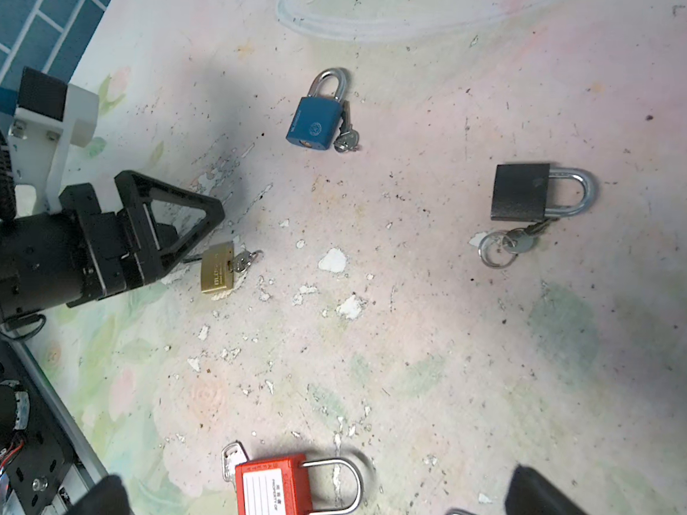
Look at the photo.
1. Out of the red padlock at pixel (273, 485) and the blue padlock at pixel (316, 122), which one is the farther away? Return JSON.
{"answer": "blue padlock"}
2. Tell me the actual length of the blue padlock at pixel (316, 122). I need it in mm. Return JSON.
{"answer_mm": 70}
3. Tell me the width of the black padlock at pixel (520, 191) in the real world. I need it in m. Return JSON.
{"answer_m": 0.031}
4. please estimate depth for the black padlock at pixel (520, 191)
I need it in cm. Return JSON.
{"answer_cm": 23.1}
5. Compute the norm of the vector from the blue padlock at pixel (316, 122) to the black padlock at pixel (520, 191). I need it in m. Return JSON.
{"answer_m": 0.154}
